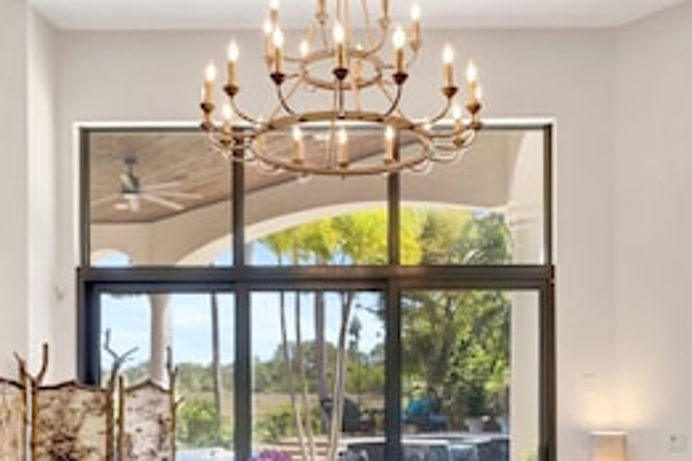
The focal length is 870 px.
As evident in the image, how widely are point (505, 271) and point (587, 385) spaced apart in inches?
36.9

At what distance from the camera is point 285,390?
5.90 metres

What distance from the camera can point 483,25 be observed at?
5995 mm

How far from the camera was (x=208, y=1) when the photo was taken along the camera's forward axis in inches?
223

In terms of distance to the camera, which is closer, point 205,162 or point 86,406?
point 86,406

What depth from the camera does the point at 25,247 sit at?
539cm

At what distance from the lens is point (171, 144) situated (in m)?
6.18

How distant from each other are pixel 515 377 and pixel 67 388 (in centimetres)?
291

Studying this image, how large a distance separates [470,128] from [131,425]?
317cm

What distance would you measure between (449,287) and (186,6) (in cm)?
245

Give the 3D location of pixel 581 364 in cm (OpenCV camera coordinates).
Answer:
(156, 89, 567)

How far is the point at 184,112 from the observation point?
6.01 meters

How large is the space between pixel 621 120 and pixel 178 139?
2.97 m

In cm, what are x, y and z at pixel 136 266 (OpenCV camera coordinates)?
(-143, 26, 604)

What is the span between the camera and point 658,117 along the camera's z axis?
5711 millimetres

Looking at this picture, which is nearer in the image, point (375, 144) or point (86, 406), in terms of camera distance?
point (86, 406)

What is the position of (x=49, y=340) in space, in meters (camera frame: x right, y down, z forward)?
(-1.92, 0.73, 5.67)

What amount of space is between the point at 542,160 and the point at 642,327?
1.33 meters

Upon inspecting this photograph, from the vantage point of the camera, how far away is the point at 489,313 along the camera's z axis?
5932mm

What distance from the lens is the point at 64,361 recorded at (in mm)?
5771
